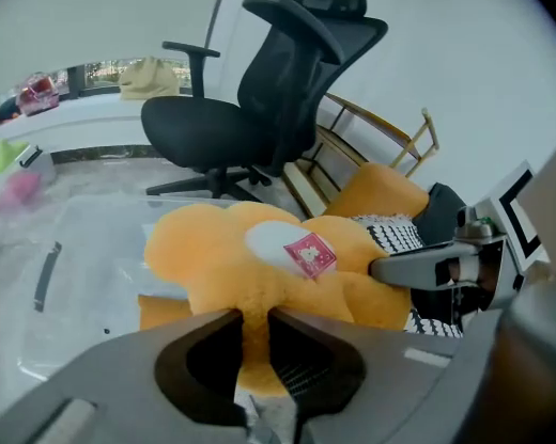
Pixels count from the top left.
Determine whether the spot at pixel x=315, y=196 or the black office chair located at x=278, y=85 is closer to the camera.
Looks like the black office chair located at x=278, y=85.
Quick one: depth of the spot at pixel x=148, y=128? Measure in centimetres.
Approximately 37.7 cm.
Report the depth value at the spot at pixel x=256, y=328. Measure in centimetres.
Its depth is about 8.9 cm.
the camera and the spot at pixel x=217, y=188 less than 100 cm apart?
Yes
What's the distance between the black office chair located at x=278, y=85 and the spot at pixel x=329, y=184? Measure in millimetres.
Approximately 836 mm.
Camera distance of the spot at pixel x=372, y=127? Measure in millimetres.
It's about 984 mm away.
